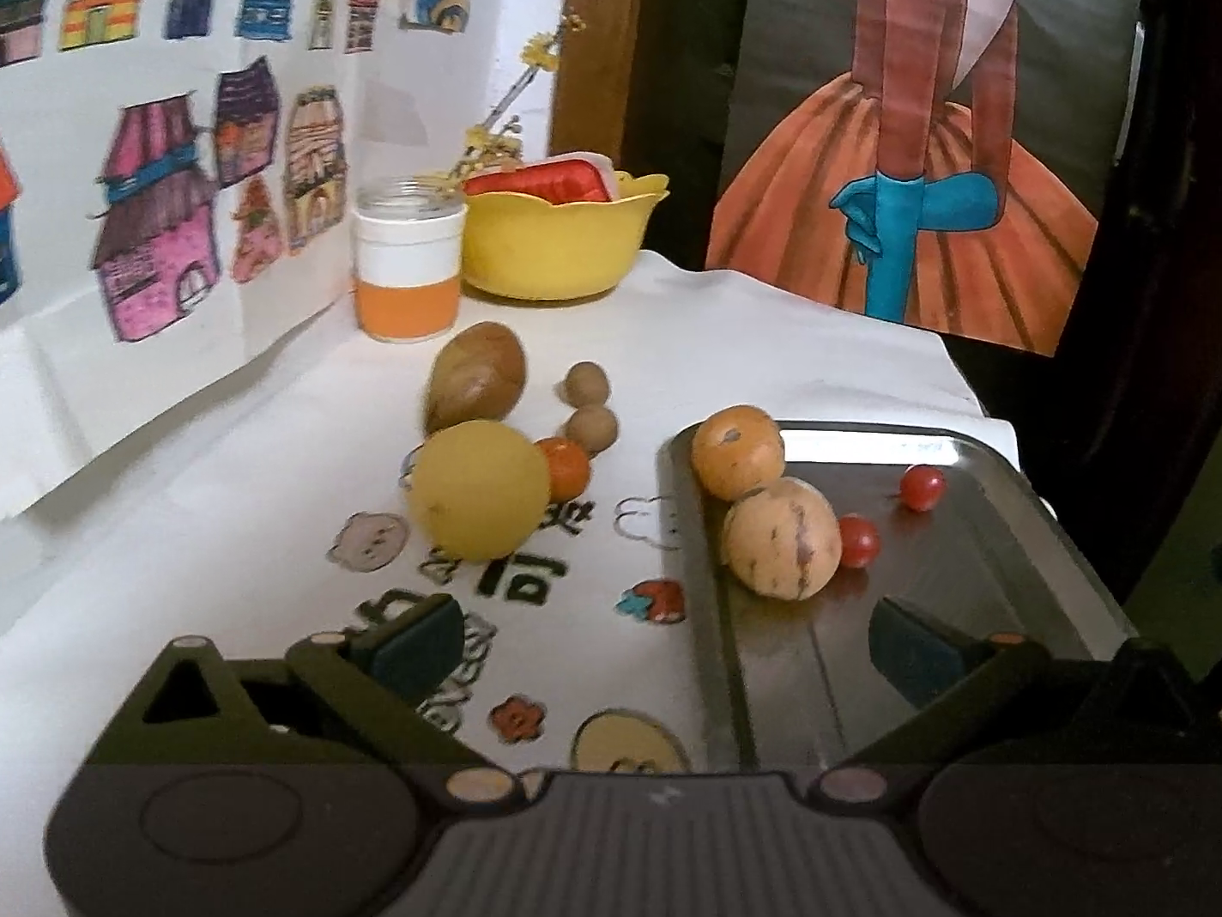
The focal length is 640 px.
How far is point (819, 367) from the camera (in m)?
0.485
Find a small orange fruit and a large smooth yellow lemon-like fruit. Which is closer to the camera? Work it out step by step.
Small orange fruit: at (567, 460), depth ~ 29.4 cm
Large smooth yellow lemon-like fruit: at (481, 480), depth ~ 23.3 cm
Depths: 23.3 < 29.4
Answer: large smooth yellow lemon-like fruit
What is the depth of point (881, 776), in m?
0.060
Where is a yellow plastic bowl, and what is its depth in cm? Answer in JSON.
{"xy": [529, 247], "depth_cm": 46.2}
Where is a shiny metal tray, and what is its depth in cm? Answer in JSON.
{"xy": [796, 693], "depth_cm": 21.9}
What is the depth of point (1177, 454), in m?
0.711
